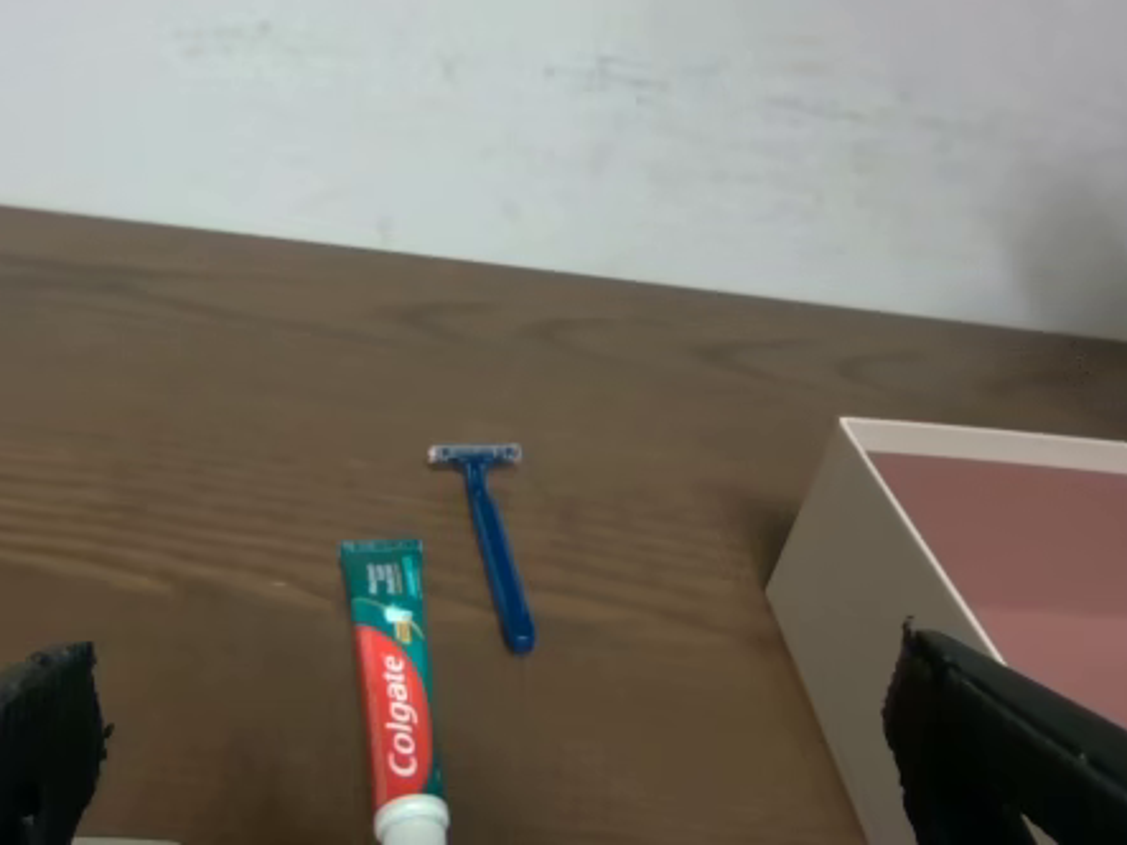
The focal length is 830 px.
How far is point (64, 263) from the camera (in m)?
0.539
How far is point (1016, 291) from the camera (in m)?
0.625
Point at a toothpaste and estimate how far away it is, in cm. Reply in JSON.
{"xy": [380, 563], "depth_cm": 32.5}
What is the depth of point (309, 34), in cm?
53.8
